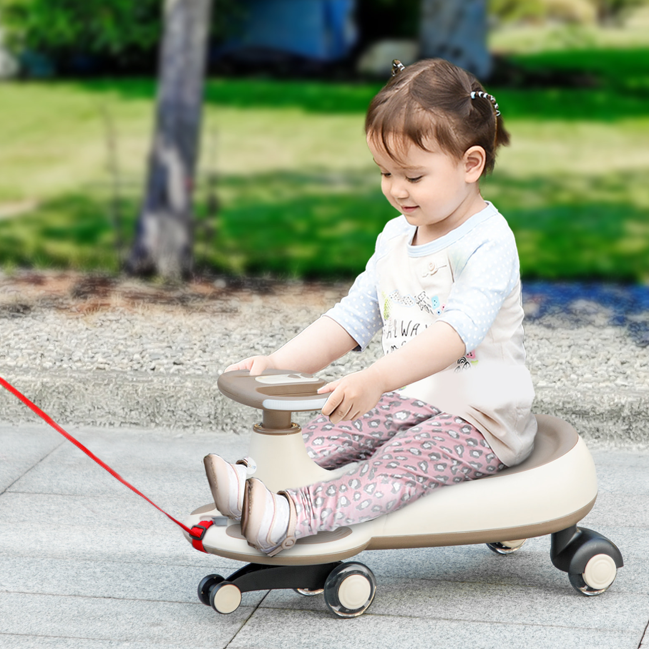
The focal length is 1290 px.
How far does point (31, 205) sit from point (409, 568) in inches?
330

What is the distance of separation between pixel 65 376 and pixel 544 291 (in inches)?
123

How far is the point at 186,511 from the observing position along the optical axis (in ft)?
11.8

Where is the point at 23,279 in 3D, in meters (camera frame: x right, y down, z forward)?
(-1.57, -0.24, 6.81)

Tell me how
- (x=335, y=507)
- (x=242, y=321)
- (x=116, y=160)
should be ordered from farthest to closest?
(x=116, y=160) > (x=242, y=321) > (x=335, y=507)

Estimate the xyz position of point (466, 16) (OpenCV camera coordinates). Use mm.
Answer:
(1453, -3150, 13186)

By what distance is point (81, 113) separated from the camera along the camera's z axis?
13772mm

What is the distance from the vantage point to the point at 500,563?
3.20 meters

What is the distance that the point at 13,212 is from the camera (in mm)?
10712

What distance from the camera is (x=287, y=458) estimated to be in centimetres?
279

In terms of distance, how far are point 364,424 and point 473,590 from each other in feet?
1.53

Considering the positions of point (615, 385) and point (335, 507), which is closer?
point (335, 507)

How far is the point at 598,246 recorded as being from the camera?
9.03 metres

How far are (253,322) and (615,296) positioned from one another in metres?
2.05

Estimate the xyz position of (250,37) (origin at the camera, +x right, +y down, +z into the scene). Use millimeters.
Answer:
(-821, -3160, 14284)

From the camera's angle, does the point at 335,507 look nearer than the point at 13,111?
Yes

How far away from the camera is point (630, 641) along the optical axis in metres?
2.73

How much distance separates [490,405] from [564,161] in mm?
9518

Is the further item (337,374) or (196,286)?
(196,286)

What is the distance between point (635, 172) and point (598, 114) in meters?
1.81

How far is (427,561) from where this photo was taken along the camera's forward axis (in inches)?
127

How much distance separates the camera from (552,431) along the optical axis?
3.09 metres

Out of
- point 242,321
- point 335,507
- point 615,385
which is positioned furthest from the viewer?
point 242,321
